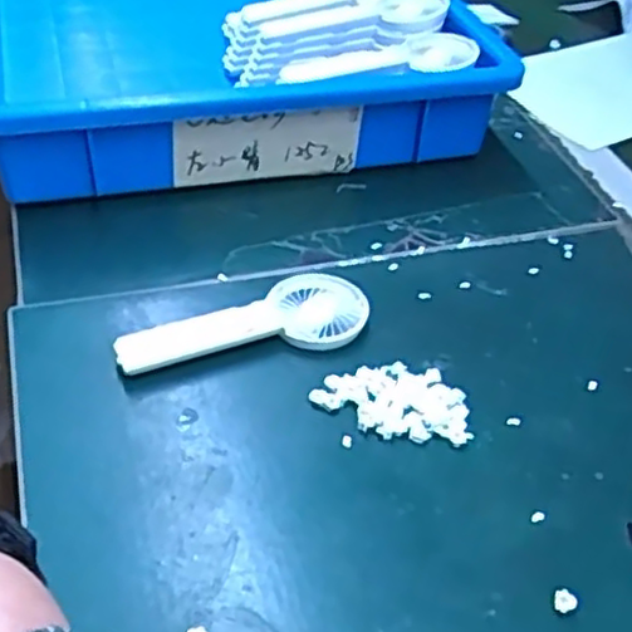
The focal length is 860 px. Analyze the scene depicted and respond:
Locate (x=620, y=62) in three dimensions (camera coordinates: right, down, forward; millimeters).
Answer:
(293, -245, 824)

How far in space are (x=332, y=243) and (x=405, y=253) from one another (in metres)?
0.049

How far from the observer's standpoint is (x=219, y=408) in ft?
1.468

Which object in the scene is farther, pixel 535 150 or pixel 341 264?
pixel 535 150

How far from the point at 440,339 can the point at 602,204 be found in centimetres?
20.2

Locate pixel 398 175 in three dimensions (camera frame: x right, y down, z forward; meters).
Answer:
(0.061, -0.103, 0.629)

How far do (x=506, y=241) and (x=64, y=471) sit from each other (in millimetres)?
326

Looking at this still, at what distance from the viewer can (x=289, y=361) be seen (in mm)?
476

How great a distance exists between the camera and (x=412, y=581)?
376 millimetres

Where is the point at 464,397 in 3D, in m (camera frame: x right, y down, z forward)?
(0.079, 0.044, 0.455)

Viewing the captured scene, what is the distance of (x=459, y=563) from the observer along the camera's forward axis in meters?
0.384

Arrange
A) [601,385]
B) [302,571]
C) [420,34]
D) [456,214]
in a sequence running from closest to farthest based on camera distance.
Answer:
[302,571] < [601,385] < [456,214] < [420,34]

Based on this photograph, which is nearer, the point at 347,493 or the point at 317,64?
the point at 347,493

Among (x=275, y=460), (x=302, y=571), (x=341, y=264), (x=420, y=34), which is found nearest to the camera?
(x=302, y=571)

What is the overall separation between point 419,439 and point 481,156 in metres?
0.299

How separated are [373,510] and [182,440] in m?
0.102

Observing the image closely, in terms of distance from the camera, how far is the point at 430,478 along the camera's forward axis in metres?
0.423

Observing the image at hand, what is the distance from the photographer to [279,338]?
19.01 inches

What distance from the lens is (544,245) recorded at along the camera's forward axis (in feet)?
1.916

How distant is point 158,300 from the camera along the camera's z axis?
1.679 ft

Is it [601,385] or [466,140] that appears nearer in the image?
[601,385]

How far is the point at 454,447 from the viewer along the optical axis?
1.437ft

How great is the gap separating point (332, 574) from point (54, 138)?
319mm
